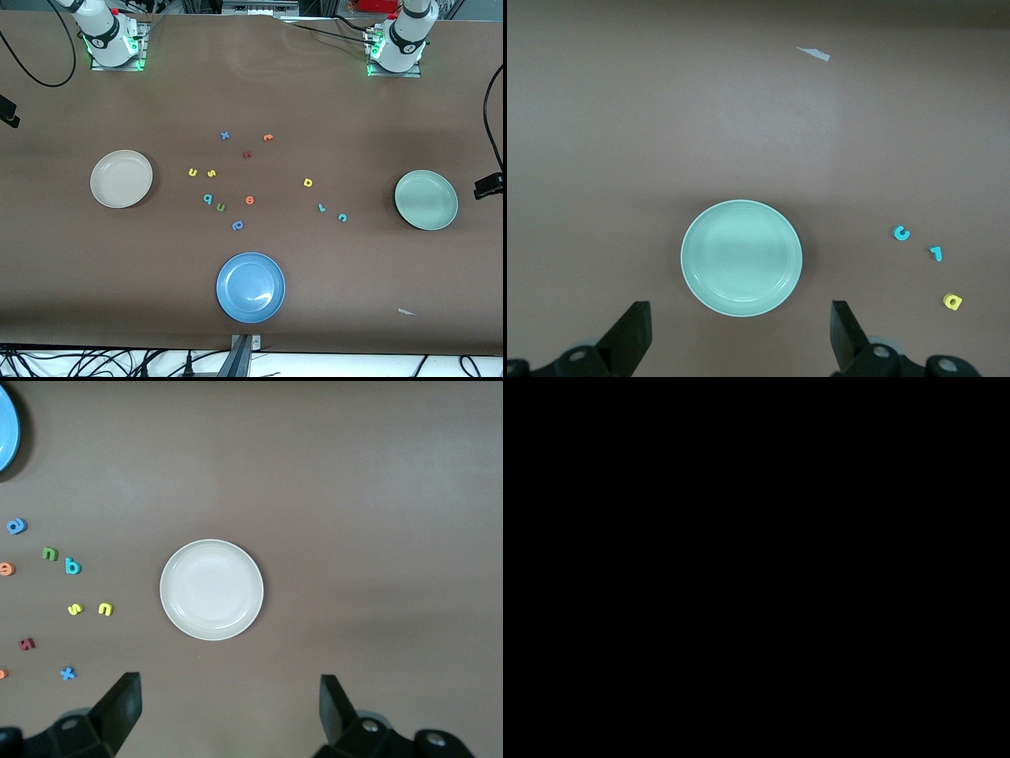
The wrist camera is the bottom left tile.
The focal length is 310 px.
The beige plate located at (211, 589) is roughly 20 cm across.
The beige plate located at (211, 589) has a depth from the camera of 60 cm.
